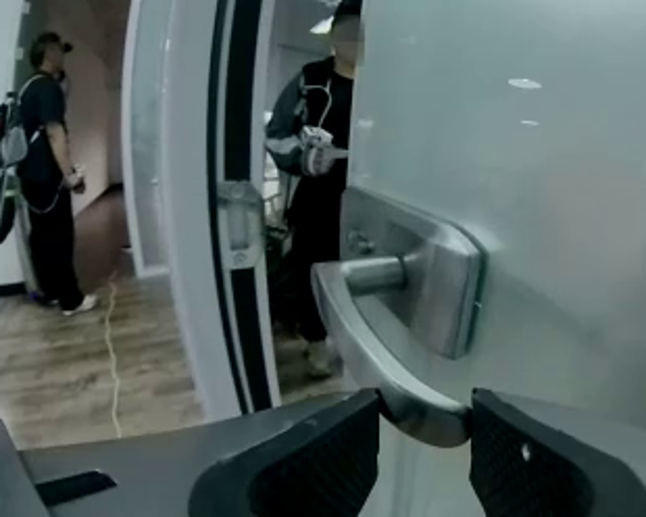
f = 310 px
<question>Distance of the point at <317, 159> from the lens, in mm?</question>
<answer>1059 millimetres.</answer>
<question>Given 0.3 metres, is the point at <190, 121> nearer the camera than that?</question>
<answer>Yes.</answer>
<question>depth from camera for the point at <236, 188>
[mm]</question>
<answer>240 millimetres.</answer>
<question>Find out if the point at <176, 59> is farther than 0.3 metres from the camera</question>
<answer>No.</answer>
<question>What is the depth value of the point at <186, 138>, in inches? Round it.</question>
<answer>9 inches.</answer>
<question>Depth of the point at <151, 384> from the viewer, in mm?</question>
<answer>1369 millimetres.</answer>
